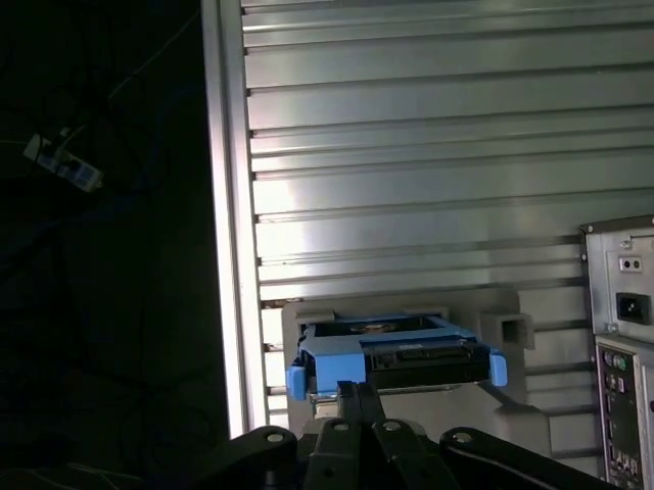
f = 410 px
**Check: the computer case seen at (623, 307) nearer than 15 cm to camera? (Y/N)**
N

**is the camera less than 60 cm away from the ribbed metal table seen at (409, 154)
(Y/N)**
Y

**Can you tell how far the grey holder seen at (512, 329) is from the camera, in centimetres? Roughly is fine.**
Maybe 35 cm.

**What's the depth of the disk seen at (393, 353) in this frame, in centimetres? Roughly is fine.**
Around 22 cm.

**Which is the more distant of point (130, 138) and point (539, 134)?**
Point (130, 138) lies farther out.

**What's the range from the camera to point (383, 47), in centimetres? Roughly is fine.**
Depth: 38 cm.

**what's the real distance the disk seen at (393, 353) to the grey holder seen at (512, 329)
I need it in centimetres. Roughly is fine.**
Around 18 cm, point to point.

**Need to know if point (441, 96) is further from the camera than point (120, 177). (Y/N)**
N

